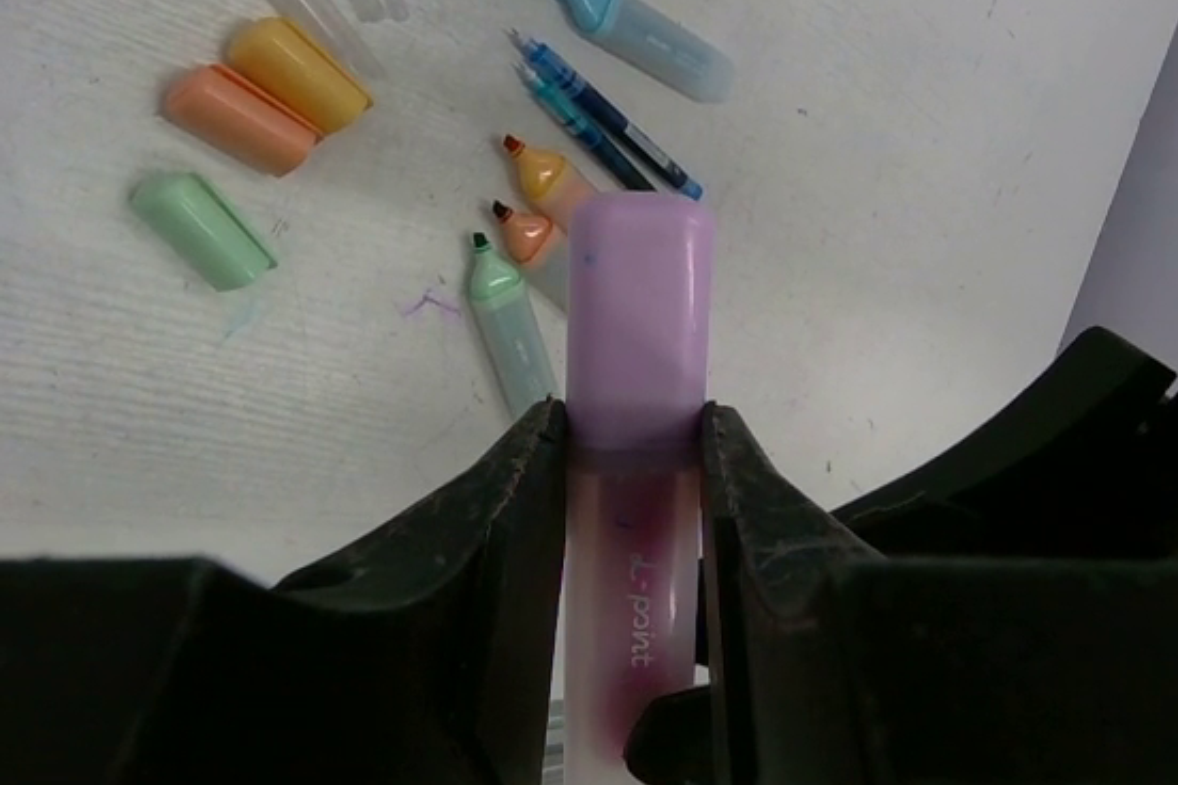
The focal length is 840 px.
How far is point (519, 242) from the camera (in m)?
0.345
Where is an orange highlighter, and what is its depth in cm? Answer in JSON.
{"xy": [551, 182], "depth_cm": 34.4}
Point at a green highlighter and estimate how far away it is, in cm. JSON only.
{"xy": [182, 207], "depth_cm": 25.4}
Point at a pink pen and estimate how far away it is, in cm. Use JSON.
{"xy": [637, 246], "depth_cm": 13.2}
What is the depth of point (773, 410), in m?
0.498
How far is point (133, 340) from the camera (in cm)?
27.3
